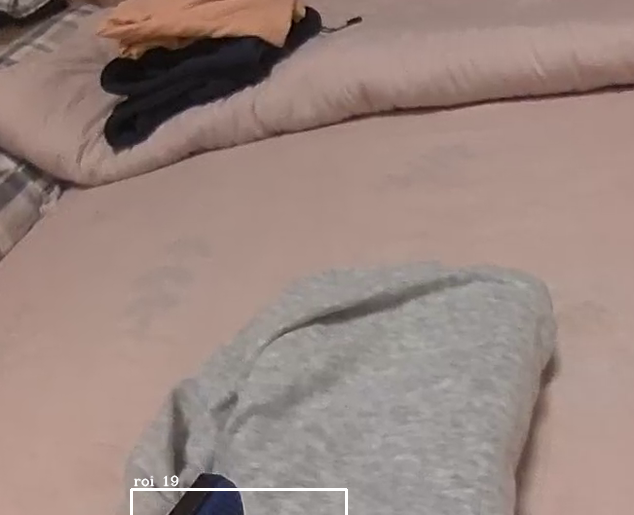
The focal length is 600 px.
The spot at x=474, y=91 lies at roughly 64.5 cm from the camera.
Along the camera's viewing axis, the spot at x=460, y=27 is 69.2 cm out.
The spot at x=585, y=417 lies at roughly 28.1 cm from the camera.
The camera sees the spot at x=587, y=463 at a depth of 26.0 cm.
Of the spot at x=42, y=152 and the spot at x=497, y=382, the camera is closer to the spot at x=497, y=382.
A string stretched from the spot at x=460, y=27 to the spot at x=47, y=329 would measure 58.4 cm.
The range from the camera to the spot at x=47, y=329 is 59.3 cm.
